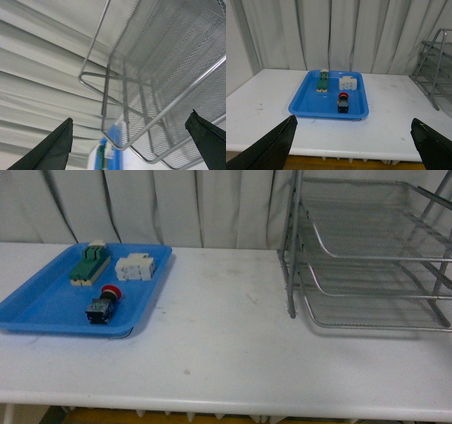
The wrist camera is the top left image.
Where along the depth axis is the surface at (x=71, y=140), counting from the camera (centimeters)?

9cm.

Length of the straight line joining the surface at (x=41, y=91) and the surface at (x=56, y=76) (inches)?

Straight line: 4in.

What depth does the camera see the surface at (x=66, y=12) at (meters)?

Close to 0.39m.

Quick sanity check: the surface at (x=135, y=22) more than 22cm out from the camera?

yes

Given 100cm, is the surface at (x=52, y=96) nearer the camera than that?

yes

